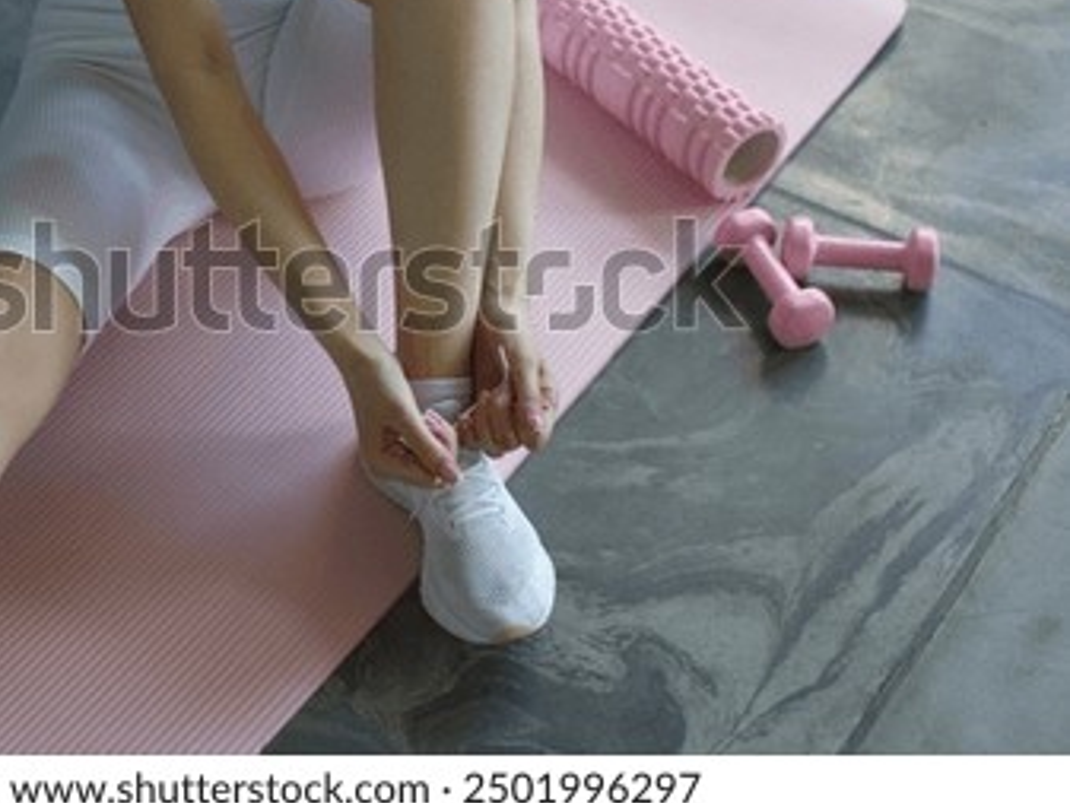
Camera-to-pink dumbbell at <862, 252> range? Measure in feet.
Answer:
10.5
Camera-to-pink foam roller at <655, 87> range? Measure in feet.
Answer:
10.8
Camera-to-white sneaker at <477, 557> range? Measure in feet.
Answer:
9.4
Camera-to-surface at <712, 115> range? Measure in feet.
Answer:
10.6
